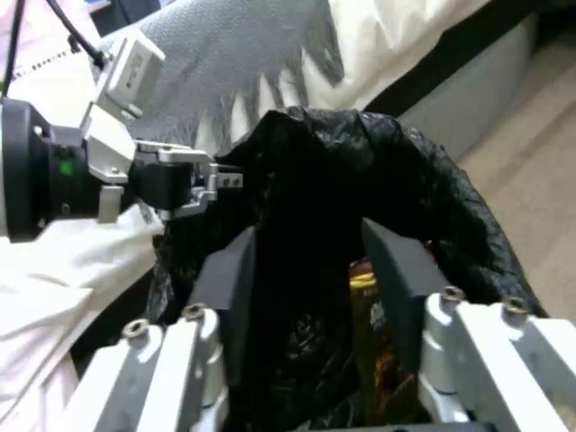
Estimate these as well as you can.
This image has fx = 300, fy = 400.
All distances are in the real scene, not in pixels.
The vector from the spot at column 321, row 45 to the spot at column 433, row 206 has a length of 17 inches.
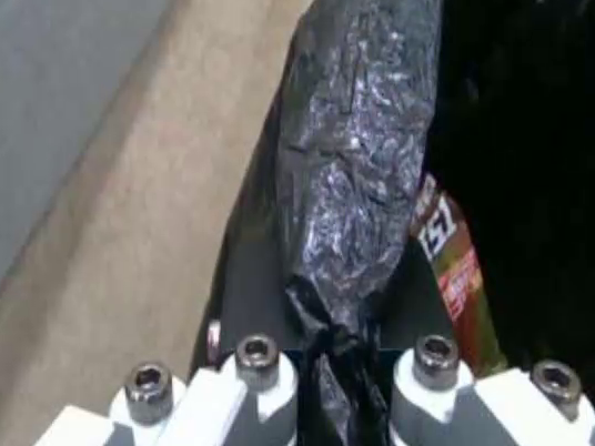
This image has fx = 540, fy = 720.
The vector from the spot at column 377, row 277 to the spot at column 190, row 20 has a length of 24 inches.
